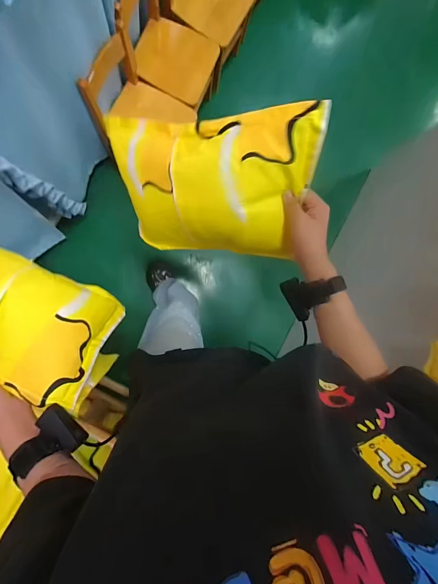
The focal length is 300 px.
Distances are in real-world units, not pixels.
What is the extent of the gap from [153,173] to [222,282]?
2.815 ft

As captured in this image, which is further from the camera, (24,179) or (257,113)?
(24,179)

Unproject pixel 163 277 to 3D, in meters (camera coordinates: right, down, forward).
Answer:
(-0.241, -0.061, 1.294)

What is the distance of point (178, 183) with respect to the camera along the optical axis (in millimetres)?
481

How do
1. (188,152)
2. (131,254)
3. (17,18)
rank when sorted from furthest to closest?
(131,254) → (17,18) → (188,152)

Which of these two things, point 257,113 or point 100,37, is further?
point 100,37

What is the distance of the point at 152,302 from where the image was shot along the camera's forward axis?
4.154ft

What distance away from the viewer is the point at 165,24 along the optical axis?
3.612 feet

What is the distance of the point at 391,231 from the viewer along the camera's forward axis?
4.060 ft

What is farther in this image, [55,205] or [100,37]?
[55,205]

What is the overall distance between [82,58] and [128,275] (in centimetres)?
75.0

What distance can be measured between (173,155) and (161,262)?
90.1cm

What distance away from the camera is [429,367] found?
652mm

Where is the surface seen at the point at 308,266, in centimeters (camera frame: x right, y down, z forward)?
(13.8, -3.9, 45.8)

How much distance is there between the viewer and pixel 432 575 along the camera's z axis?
0.152 meters

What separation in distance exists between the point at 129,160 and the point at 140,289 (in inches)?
31.82

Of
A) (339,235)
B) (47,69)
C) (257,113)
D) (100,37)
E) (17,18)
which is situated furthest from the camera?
(339,235)

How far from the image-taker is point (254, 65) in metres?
2.200

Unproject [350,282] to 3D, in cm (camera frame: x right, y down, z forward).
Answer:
(67.7, -5.1, 153.9)

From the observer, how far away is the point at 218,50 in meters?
1.150

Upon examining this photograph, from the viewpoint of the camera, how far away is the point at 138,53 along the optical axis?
1.096 m

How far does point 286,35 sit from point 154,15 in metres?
1.382

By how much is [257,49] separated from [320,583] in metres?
2.739
